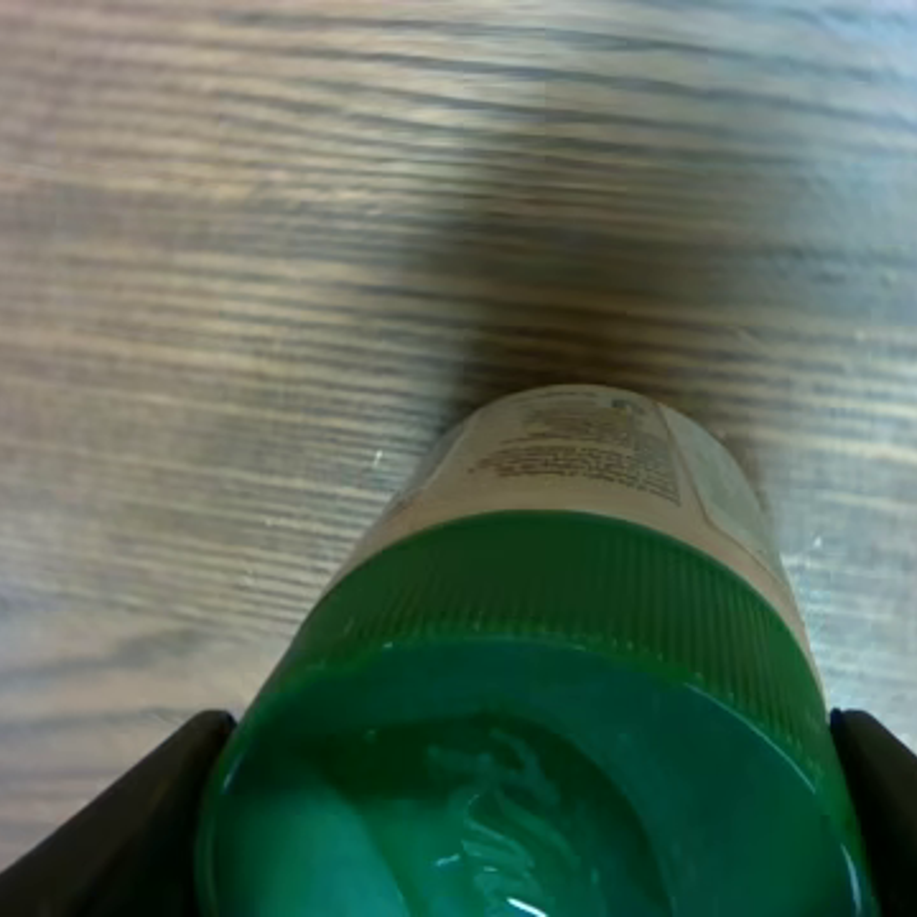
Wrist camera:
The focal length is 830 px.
To line up on the green lid, the camera view shows the gripper should go up.
